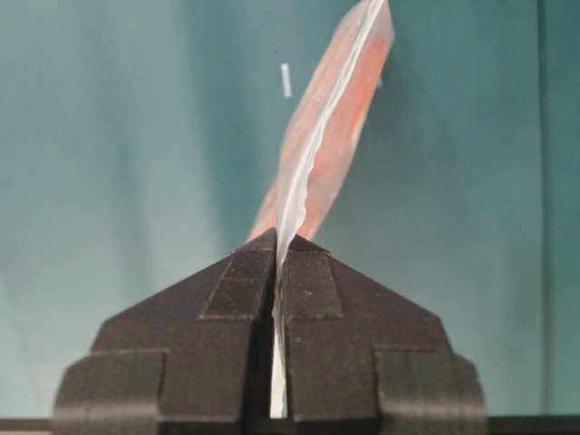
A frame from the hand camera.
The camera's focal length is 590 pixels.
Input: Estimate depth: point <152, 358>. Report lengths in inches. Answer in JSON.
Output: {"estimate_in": 3.1}
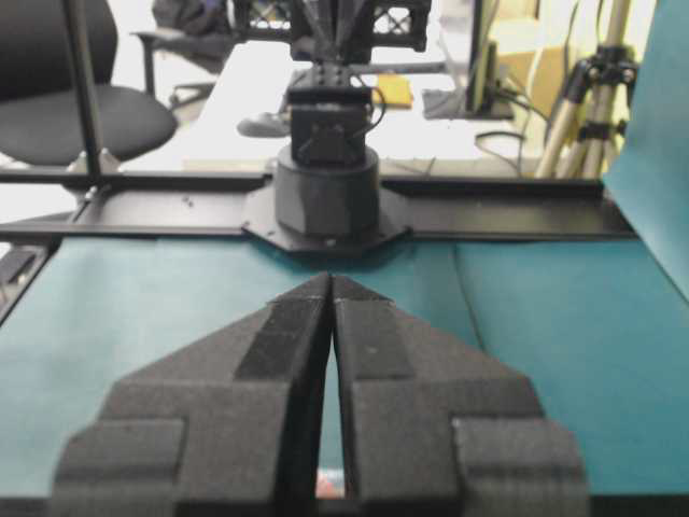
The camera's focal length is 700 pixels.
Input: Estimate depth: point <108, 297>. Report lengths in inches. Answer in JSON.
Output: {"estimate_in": 26.0}
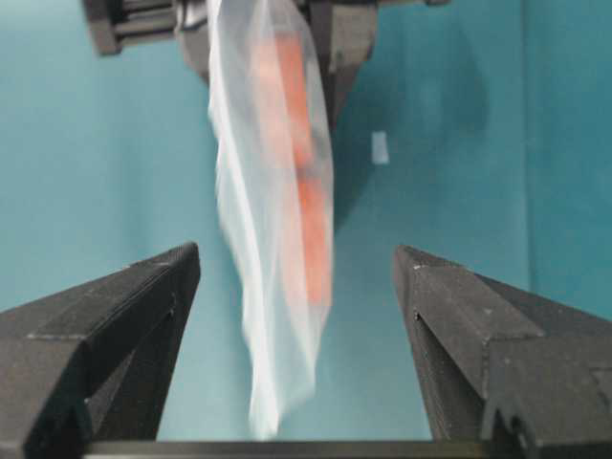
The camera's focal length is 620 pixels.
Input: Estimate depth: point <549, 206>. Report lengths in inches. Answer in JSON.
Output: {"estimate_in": 14.7}
